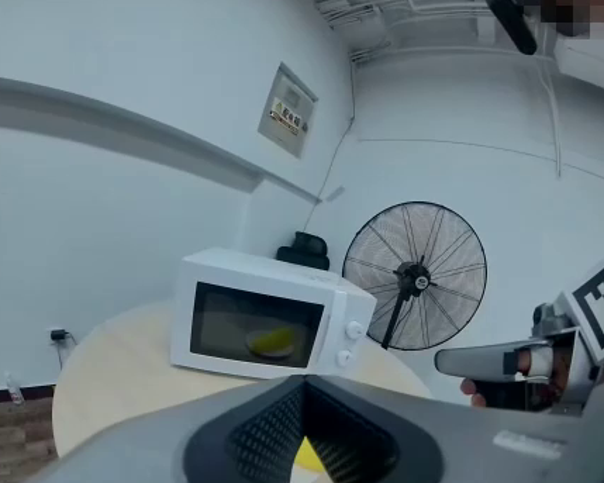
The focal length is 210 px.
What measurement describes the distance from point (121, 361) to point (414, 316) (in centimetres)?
121.4

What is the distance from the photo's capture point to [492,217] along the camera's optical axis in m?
1.178

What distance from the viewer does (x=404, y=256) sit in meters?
1.027

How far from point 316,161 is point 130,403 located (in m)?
1.823

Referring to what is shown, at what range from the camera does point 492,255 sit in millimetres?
1147

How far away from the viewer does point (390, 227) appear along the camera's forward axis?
3.362ft

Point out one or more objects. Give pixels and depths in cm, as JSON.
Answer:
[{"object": "corn cob", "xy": [306, 452], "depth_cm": 23.1}]

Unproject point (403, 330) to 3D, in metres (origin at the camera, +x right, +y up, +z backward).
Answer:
(0.557, -0.470, -1.026)

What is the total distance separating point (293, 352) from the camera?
0.433 m

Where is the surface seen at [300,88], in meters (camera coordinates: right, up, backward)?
(-0.008, 1.178, -1.487)

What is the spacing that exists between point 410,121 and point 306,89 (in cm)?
87.5

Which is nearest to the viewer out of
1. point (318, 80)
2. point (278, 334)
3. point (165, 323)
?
point (278, 334)

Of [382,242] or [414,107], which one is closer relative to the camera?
[382,242]

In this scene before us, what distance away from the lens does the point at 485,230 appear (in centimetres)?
119.5

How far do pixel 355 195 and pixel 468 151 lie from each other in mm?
943

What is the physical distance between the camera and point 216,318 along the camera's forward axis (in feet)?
1.300

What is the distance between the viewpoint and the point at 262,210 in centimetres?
151.0

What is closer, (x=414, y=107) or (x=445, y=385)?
(x=445, y=385)
